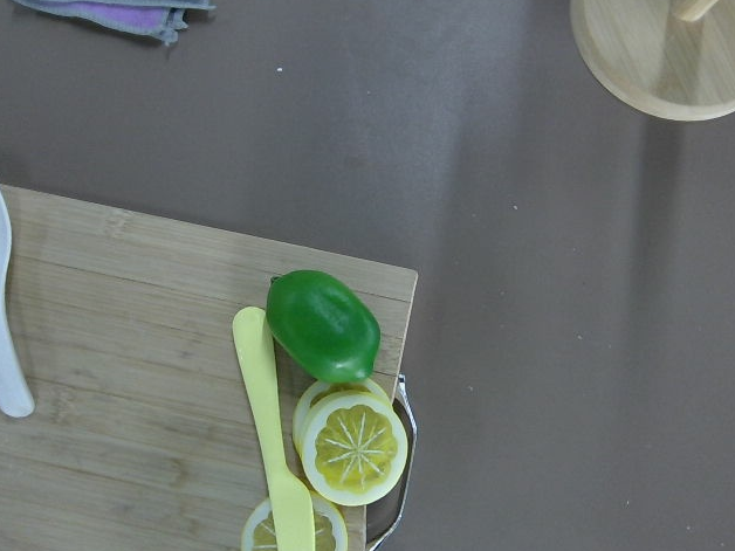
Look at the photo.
more distant of pixel (682, 176) / pixel (325, 377): Pixel (682, 176)
pixel (490, 369) distance from viewpoint: 335mm
line length pixel (599, 300) to pixel (682, 176): 103mm
estimated depth of pixel (46, 89): 357mm
